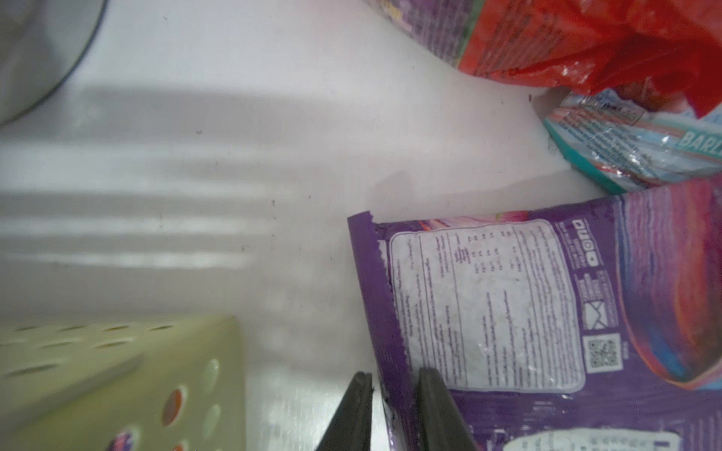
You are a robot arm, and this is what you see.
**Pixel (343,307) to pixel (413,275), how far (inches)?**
1.5 in.

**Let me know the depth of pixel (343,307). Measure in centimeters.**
11.3 cm.

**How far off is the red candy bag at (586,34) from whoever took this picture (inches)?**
3.1 in.

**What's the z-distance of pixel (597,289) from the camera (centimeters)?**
8.8 cm.

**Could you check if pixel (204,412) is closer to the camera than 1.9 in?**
No.

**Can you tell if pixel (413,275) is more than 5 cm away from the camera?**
Yes.

